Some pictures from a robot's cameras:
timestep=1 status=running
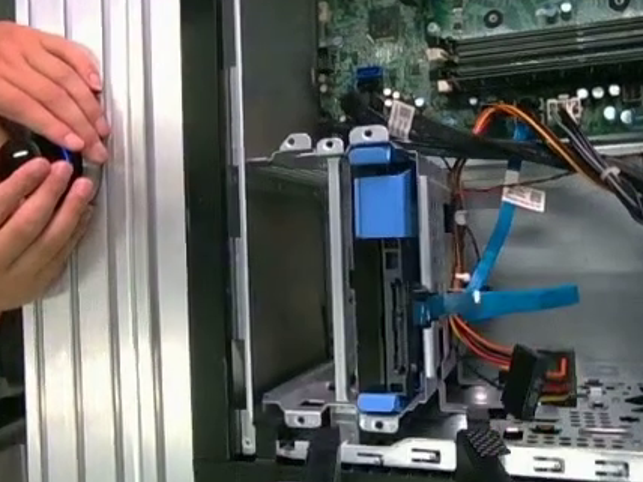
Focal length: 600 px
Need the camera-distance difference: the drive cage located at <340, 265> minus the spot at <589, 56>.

-3.2 inches

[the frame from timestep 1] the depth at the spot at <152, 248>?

19.5 inches

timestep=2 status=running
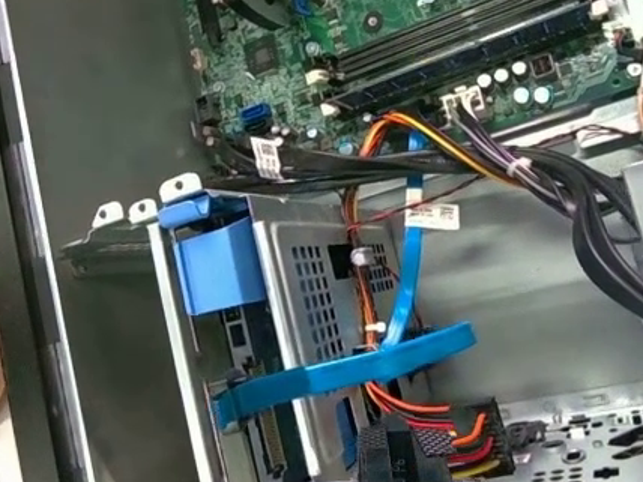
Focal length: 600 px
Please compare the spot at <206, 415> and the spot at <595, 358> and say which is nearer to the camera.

the spot at <206, 415>

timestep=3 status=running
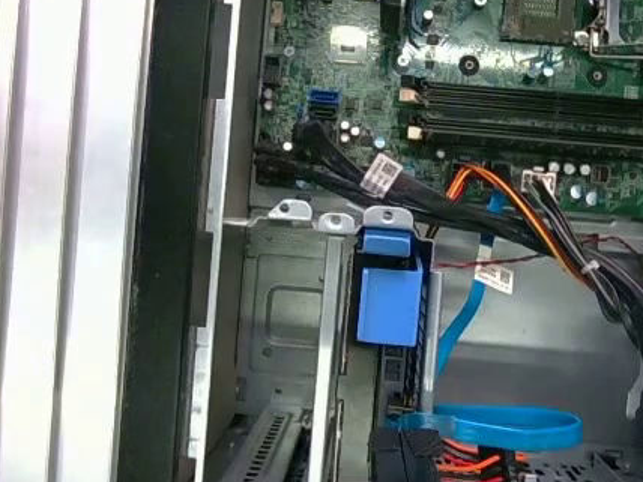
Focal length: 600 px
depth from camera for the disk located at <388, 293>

8.2 inches

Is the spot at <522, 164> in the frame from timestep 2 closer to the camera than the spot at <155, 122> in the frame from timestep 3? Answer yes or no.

no

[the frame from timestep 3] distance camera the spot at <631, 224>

13.6 inches

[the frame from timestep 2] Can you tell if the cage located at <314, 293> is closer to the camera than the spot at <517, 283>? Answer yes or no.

yes

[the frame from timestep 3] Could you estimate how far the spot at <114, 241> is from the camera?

15.1 inches

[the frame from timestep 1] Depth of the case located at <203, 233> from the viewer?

10.6 inches

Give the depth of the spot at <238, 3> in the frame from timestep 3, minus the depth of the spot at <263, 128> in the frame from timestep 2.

-6.0 inches

